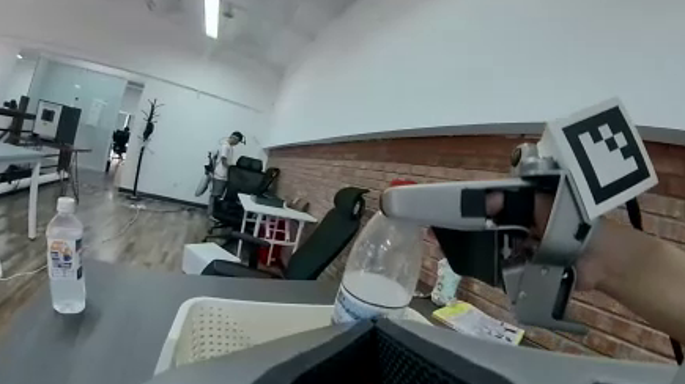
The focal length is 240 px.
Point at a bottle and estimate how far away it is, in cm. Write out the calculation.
Position in the image: (386, 257)
Edge pixels: (346, 264), (416, 284)
Size in pixels = √((416 − 346)² + (284 − 264)²) = 73 px
Actual size ≈ 5.7 cm
Distance = focal length × actual size ÷ size in pixels = 240 × 5.7 ÷ 73 = 18.7 cm
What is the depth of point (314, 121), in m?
2.194
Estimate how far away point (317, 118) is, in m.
2.145
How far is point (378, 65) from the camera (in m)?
1.446
